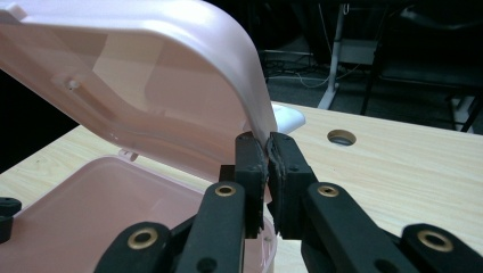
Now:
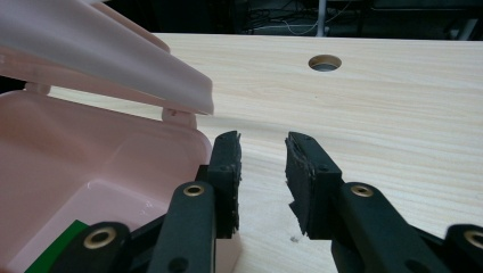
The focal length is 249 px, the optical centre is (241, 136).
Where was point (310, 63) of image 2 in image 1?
[328, 135]
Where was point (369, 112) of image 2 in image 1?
[380, 189]
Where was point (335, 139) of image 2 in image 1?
hidden
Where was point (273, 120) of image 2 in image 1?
hidden
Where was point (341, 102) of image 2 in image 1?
[355, 178]
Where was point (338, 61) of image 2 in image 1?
[353, 137]
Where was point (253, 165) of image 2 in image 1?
hidden
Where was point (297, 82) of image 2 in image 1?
[318, 153]
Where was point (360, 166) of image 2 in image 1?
hidden
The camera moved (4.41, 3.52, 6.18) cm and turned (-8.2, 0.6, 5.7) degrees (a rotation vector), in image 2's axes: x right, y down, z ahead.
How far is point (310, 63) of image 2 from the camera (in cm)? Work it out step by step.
Same point in image 1: (328, 135)
Lens distortion: small
Without the rotation = (328, 135) rotated by (8.2, -0.6, -5.7) degrees = (324, 91)
Parallax in y = 91 - 63 = 28 px
Pixels from centre = 91 - 136 = -45 px
Depth = (focal length · move down - pixels from centre · move ahead) / parallax = (249 · 3.52 - (-45) · 6.18) / 28 = (876.48 - (-278.1)) / 28 = 1154.58 / 28 = 41.2 cm
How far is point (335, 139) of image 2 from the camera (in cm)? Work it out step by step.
Same point in image 1: hidden, so can't triangulate
Depth ≈ 28.0 cm
